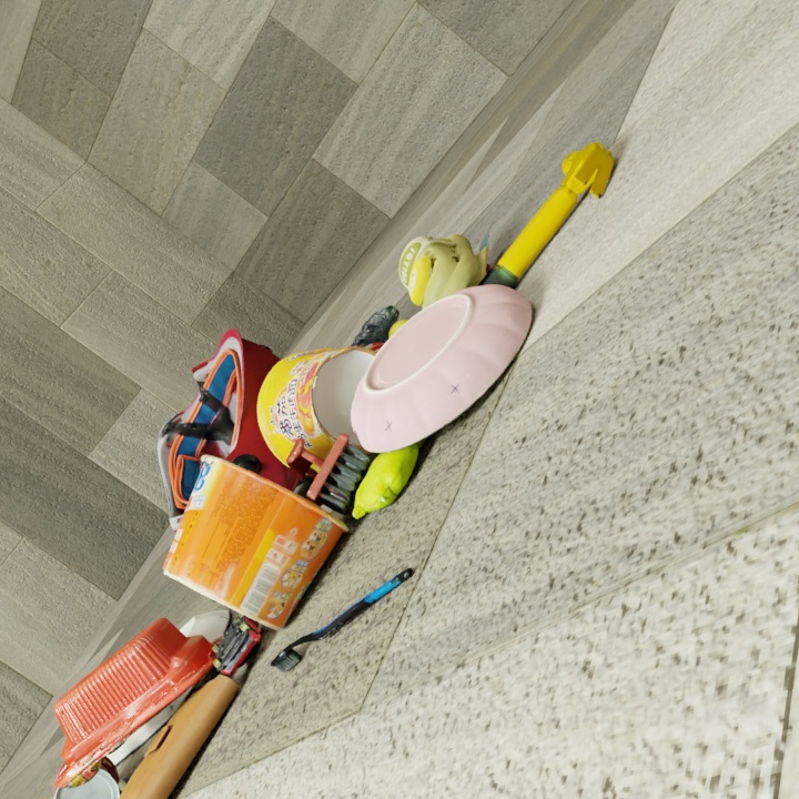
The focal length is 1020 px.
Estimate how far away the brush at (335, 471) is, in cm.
94.0
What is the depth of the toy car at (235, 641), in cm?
95.1
